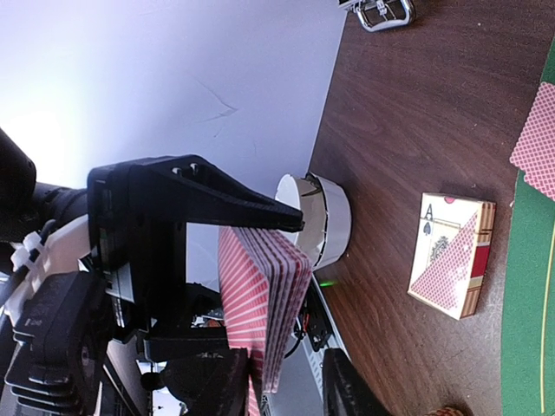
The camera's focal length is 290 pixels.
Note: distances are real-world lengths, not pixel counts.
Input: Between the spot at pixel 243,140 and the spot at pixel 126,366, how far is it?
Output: Straight line: 525.3 centimeters.
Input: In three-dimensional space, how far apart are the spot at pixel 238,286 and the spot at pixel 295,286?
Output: Roughly 3.1 centimeters in a straight line.
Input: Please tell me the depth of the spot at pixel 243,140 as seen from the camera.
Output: 54.5 centimeters.
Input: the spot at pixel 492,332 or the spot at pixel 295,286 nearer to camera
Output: The spot at pixel 295,286 is closest.
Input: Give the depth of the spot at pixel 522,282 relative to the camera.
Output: Somewhere near 15.0 centimeters.
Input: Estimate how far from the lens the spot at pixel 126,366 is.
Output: Approximately 406.7 centimeters.
